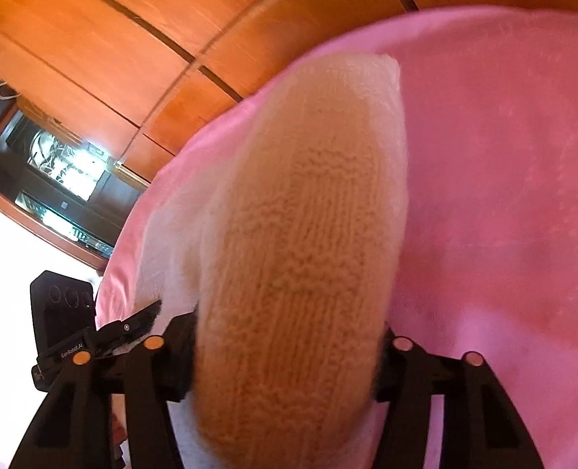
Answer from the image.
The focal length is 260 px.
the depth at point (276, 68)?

42.7 cm

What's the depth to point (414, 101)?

16.8 cm

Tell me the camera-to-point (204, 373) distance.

7.5 cm

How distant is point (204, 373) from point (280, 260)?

4.7 cm

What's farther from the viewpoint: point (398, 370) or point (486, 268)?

point (486, 268)

